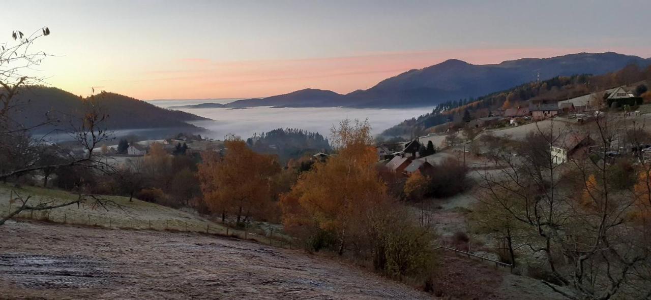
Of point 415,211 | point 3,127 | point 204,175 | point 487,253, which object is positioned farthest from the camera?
point 415,211

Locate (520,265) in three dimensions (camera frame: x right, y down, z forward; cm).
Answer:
(1305, 776, 2633)

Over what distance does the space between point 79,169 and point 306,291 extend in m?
6.77

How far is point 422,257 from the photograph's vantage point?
1747 centimetres

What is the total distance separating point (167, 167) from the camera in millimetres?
63031

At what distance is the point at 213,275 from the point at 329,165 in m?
13.3

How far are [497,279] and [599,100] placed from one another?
16.8 m

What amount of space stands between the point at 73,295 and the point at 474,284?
19.6m

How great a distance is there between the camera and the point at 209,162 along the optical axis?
115 ft

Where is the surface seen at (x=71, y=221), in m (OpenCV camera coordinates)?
(-12.37, 3.47, 19.16)

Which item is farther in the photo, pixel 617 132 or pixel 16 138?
pixel 617 132

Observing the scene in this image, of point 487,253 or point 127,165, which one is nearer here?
point 487,253

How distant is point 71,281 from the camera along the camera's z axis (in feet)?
30.3

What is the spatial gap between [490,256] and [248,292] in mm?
23856

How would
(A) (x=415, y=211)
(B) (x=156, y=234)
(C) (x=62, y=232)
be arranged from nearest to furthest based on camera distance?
(C) (x=62, y=232), (B) (x=156, y=234), (A) (x=415, y=211)

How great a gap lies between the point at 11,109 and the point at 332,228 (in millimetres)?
16989

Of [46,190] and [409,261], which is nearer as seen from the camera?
[409,261]

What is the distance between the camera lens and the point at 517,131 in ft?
248

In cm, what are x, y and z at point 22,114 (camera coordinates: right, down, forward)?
(-600, -70, 779)

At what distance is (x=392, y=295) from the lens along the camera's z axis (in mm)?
13680

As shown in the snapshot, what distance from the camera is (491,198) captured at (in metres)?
28.0

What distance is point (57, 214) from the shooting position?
20.8m

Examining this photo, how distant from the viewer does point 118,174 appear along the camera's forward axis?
7.64 meters
